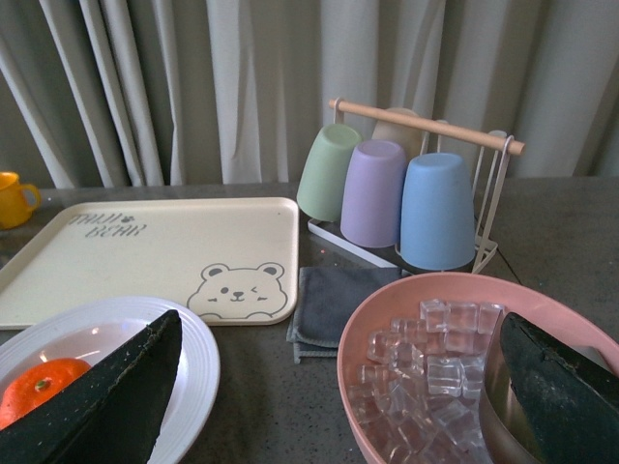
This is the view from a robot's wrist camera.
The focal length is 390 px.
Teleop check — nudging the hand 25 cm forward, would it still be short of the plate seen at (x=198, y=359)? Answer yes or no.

no

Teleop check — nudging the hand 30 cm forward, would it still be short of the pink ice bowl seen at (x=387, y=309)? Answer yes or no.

no

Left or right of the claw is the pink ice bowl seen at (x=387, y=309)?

right

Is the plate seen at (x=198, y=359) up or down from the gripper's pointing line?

down

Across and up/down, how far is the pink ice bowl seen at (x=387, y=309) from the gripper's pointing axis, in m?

right by 0.056 m, down by 0.143 m

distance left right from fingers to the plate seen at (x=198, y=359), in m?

left by 0.106 m

